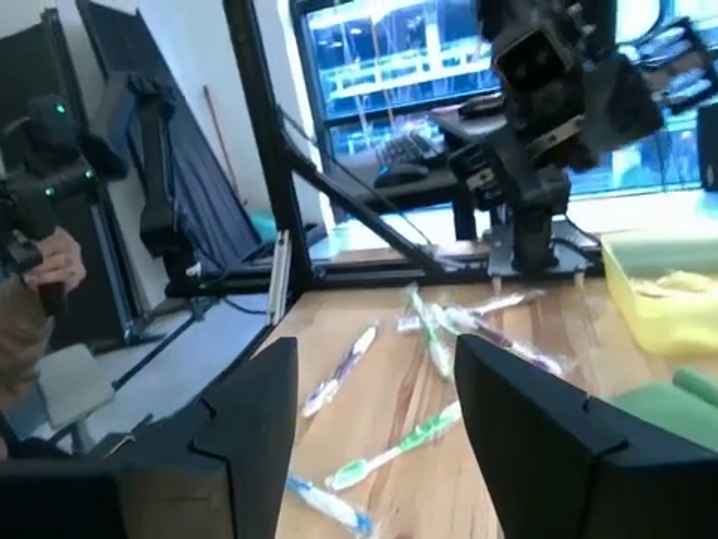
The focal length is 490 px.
Prompt: Tell me the distance from the viewpoint to pixel [177, 328].
Response: Its depth is about 267 cm.

Prompt: I need the actual distance from pixel [338, 63] to pixel [33, 54], not the on-screen one.
Response: Around 197 cm.

Prompt: Is pixel [51, 78] less than 180 cm out from the lens?
Response: nope

